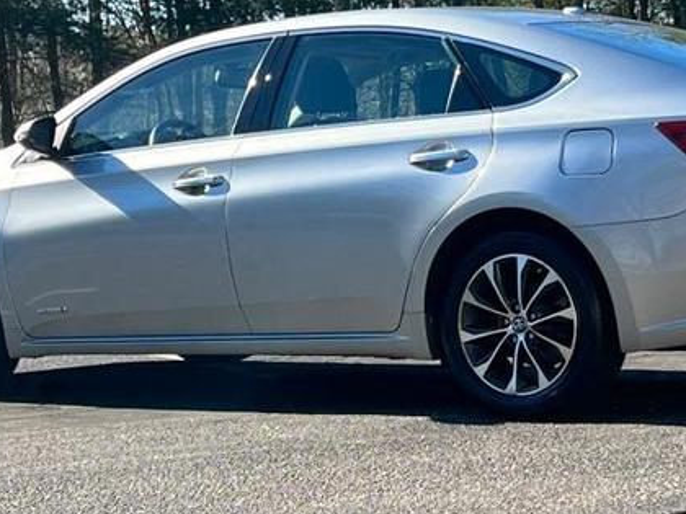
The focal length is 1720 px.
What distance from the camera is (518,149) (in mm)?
6706

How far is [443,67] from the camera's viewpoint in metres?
7.12

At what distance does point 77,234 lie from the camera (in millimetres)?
7862

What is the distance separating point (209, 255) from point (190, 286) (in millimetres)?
184

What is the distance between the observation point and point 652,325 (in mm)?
6467

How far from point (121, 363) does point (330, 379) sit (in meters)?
1.68

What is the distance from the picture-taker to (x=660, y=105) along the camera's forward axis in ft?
21.3

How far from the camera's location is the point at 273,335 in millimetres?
7358

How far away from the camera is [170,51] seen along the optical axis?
7912 millimetres

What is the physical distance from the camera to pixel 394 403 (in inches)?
297

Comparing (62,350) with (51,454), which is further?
(62,350)

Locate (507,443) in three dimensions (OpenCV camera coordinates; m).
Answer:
(0.60, 0.68, 6.32)

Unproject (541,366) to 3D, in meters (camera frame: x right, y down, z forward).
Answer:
(0.77, 0.43, 6.71)

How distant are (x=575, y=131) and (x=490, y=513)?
1.98 meters

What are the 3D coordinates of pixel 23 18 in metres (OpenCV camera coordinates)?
(-6.62, -4.95, 35.99)

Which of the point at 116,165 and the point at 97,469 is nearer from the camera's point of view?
the point at 97,469

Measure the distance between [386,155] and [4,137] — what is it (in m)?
34.8

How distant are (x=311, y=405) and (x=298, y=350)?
443mm

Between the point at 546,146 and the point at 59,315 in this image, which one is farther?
the point at 59,315

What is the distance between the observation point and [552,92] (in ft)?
22.3

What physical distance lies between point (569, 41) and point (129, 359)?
4.04 m
